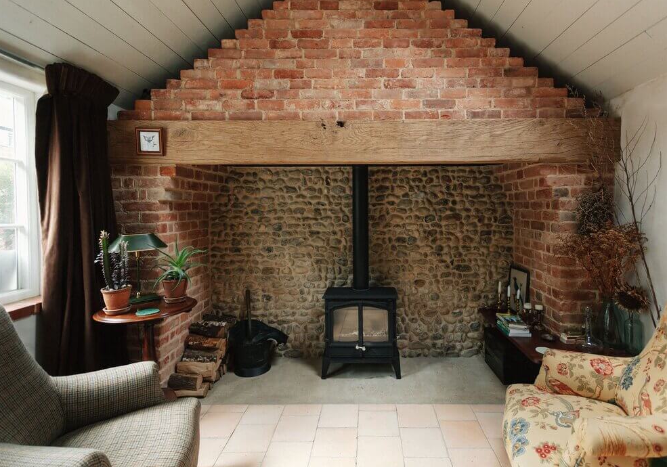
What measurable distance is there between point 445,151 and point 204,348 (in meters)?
2.66

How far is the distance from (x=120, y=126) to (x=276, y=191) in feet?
5.06

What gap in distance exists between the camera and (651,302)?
8.28ft

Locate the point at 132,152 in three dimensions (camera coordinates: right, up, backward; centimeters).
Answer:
(-154, 62, -284)

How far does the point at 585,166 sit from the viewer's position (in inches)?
110

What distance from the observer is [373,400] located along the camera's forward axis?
307 cm

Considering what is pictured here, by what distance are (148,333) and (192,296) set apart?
806 millimetres

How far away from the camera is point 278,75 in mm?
2820

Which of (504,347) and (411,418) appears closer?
(411,418)

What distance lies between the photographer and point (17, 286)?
8.09 feet

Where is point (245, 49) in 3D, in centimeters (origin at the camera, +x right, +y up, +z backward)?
(-68, 143, -286)

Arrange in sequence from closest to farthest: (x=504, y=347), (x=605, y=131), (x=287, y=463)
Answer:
(x=287, y=463)
(x=605, y=131)
(x=504, y=347)

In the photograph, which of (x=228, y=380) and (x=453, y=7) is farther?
(x=228, y=380)

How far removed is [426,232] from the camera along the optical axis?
3880 millimetres

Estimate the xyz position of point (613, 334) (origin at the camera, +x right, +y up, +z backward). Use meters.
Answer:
(2.01, -0.72, -2.64)

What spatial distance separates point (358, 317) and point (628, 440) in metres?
2.20

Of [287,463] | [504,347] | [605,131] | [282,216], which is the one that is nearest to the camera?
[287,463]

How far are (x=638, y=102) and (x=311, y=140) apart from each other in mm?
2317

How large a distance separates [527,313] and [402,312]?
1.20 metres

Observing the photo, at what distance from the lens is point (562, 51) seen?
103 inches

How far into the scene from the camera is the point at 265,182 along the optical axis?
3.92 meters

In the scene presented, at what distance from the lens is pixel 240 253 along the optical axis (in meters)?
3.97
